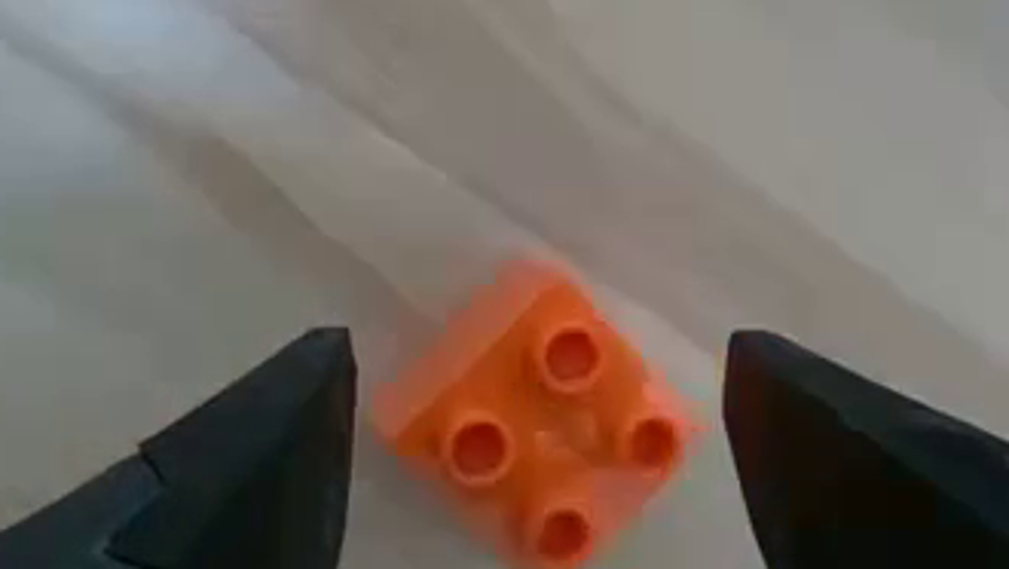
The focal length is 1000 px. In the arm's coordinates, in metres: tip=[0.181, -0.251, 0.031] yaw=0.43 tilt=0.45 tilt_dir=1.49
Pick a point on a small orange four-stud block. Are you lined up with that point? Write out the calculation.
Small orange four-stud block: pixel (536, 426)
Where the gripper would land: (507, 354)
Offset right in the image ~ 0.003 m
Offset up in the image ~ -0.009 m
Image right, in the arm's axes = (cos(yaw), sin(yaw)) = (cos(0.43), sin(0.43)) = (0.909, 0.417)
Image up, in the arm's axes = (-sin(yaw), cos(yaw)) = (-0.417, 0.909)
Move = offset right * image right + offset up * image up = 0.003 * (0.909, 0.417) + (-0.009) * (-0.417, 0.909) = (0.006, -0.007) m
New position = tip + move = (0.181, -0.251) + (0.006, -0.007) = (0.187, -0.258) m
Distance to move = sqrt(0.006**2 + (-0.007)**2) = 0.009 m
Lined up (within 0.02 m)? 0.009 < 0.02, so yes
